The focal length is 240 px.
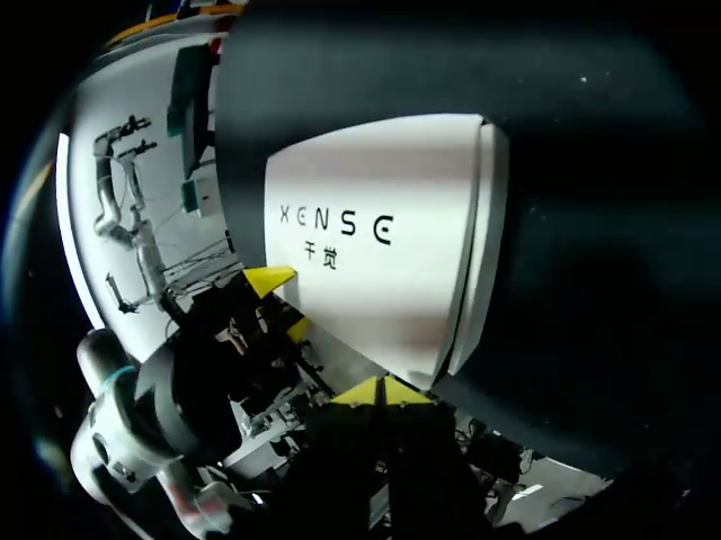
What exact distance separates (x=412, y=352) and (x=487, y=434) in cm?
101.3

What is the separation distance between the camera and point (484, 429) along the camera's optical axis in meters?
0.83

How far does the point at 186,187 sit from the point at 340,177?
2712mm

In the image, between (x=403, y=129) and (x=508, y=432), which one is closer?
(x=403, y=129)

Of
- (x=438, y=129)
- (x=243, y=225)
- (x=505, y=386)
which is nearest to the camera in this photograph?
(x=438, y=129)

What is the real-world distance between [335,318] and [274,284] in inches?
2.23

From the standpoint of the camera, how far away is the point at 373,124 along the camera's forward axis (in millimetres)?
107

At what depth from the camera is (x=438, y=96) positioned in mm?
108

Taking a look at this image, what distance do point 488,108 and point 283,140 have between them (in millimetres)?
236

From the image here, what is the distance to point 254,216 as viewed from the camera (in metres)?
0.38

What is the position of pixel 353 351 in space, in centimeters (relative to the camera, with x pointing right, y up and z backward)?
(-20.5, -54.6, -199.4)

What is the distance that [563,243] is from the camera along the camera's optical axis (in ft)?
0.32

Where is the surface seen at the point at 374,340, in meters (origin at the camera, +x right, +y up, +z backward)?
(-0.001, -0.033, -0.148)

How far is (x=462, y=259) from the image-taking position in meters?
0.10

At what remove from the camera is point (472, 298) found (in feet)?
0.36

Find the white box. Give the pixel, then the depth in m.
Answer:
[383, 236], 0.123 m

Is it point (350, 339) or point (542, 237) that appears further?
point (350, 339)

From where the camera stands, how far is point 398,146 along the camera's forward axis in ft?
0.33
